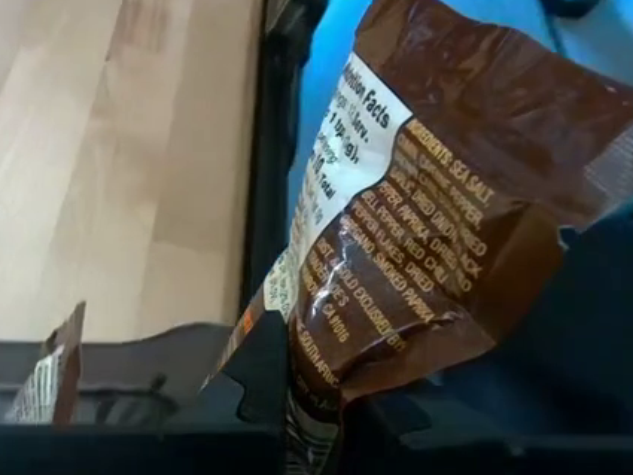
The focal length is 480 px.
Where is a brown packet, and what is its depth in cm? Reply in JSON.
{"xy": [484, 145], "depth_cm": 7.4}
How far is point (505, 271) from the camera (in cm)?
6.9
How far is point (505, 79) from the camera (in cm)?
7.5
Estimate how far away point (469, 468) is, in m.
0.040
